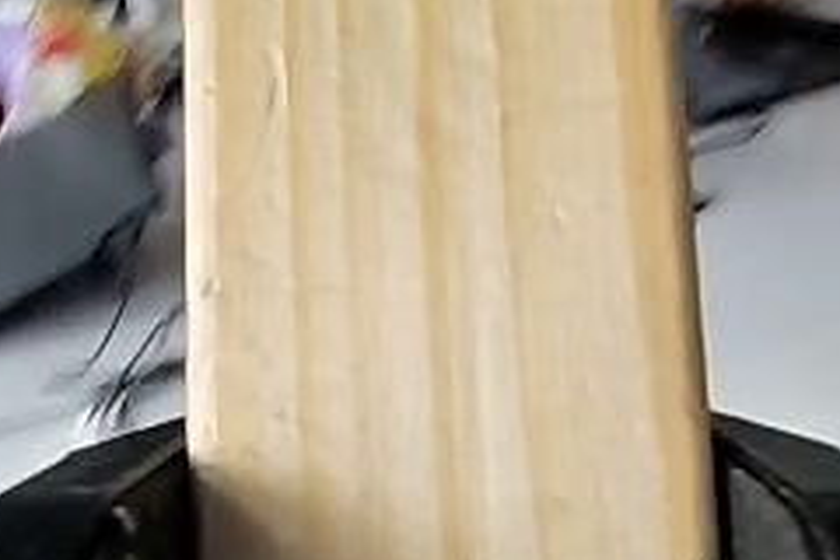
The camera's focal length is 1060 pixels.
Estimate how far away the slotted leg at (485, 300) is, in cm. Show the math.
Physical size ~ 4.1 cm
Edges: (190, 304), (694, 298)
Apparent size = sqrt((694 - 190)**2 + (304 - 298)**2) = 504 px
Distance = focal length * physical size / apparent size = 1060 * 4.1 / 504 = 8.6 cm
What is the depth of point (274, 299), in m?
0.087
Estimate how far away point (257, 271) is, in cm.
8.8
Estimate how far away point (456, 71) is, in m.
0.088
